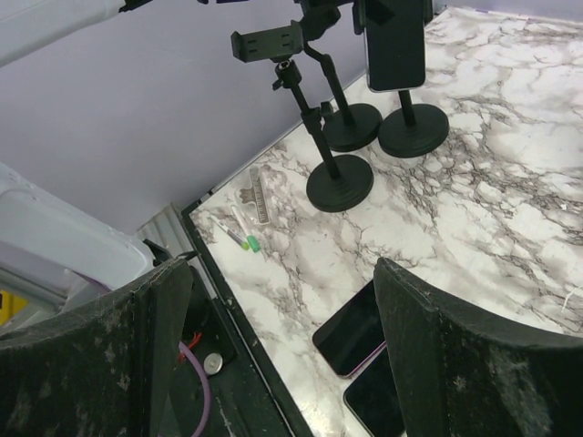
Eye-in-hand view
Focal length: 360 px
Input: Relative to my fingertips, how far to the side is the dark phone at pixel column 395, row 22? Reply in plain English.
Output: The lateral offset of the dark phone at pixel column 395, row 22 from the gripper fingertips is 0.126 meters to the right.
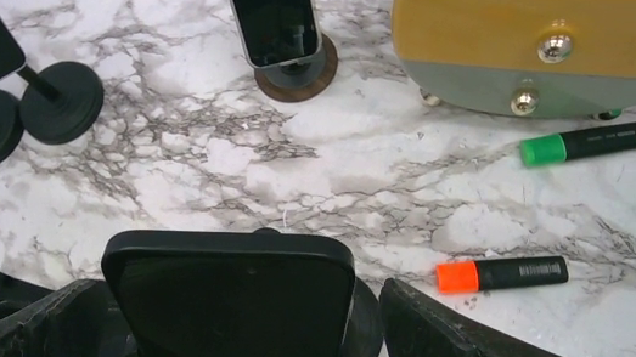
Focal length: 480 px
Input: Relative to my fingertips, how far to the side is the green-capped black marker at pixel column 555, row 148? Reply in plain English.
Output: The lateral offset of the green-capped black marker at pixel column 555, row 148 from the gripper fingertips is 0.275 meters to the right.
